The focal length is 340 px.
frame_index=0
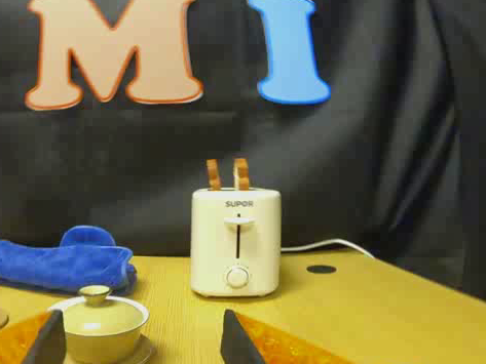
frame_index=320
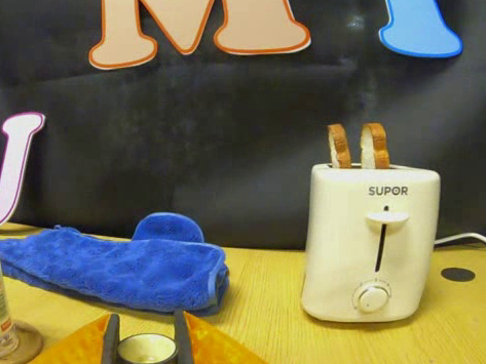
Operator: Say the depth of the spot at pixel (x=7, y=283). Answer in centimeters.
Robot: 33.4
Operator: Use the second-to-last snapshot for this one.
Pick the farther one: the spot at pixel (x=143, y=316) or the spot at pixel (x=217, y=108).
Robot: spot at pixel (x=217, y=108)
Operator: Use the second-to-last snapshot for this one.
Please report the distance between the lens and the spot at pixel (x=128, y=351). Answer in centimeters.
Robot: 23.8
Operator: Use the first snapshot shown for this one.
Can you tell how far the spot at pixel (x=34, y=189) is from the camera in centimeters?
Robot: 62.1
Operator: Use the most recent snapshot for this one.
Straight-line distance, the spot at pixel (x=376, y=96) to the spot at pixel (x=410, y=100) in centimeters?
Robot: 6.3
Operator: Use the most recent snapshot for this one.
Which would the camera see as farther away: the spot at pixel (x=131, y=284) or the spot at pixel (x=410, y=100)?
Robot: spot at pixel (x=410, y=100)
